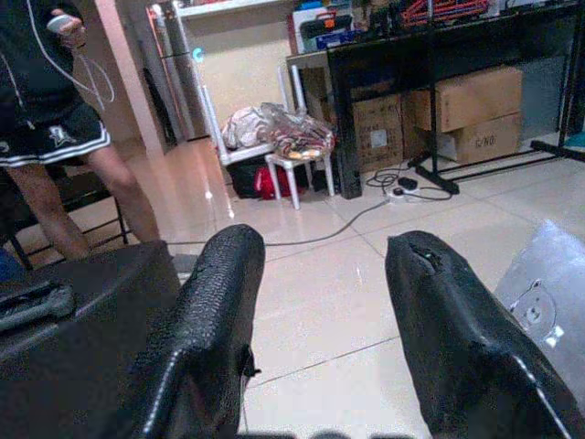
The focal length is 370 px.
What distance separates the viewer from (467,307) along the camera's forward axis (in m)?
0.064

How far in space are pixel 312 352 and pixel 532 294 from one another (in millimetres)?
584

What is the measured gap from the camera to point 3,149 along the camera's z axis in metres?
1.067

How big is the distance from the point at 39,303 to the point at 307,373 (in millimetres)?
608

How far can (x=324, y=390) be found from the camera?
86.9 centimetres

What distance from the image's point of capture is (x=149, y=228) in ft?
4.341

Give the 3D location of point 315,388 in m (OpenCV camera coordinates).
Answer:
(0.042, 0.399, 0.880)

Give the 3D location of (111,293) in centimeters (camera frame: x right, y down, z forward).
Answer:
(-41.9, 16.8, 84.2)

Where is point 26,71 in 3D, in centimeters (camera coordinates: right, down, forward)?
(-74.5, -40.2, 102.8)

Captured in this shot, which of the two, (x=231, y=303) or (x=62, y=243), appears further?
(x=62, y=243)

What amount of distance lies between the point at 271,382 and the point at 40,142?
3.099ft

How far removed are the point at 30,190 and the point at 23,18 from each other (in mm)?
478

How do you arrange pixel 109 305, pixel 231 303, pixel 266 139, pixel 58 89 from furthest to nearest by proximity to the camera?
pixel 266 139, pixel 58 89, pixel 109 305, pixel 231 303

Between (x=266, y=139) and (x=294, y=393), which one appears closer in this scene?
(x=294, y=393)

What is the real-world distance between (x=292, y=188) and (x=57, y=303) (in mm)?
1170

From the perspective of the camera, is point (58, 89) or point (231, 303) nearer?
point (231, 303)

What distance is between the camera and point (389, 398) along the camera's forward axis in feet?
2.682

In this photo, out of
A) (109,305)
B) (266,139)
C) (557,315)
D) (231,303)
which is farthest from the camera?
(266,139)

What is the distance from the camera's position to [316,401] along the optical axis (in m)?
0.848

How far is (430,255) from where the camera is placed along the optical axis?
78mm

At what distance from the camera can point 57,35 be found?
1.082m

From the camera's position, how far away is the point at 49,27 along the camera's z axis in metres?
1.065

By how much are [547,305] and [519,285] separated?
0.065 meters
